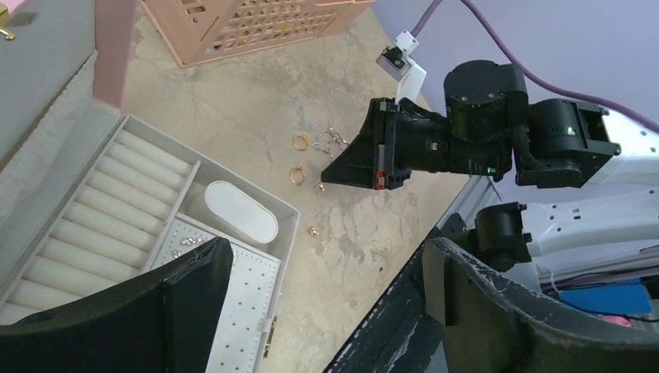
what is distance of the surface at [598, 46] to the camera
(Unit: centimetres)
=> 61.5
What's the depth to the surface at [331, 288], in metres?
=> 0.476
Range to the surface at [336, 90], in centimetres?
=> 61.0
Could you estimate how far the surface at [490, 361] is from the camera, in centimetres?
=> 8.6
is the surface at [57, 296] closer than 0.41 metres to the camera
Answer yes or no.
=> yes
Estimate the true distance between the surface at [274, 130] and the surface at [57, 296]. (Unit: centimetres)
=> 30.2
